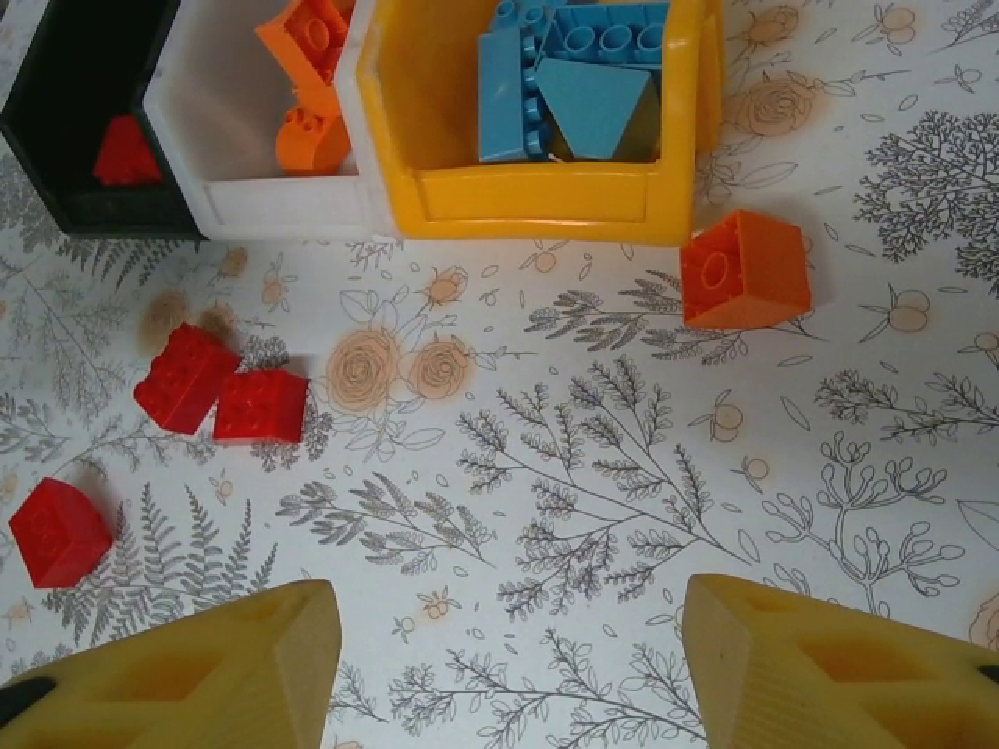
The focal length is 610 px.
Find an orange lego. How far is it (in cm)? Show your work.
Pixel: (743, 273)
Edge pixels: (680, 273), (805, 266)
Size in pixels = sqrt((805 - 680)**2 + (273 - 266)**2) = 125 px
True size ~ 4.2 cm
Depth = focal length * true size / size in pixels = 610 * 4.2 / 125 = 20.5 cm
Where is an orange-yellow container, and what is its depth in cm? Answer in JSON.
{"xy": [417, 69], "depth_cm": 23.9}
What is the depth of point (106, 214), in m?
0.334
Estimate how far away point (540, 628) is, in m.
0.220
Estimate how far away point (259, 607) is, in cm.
8.1
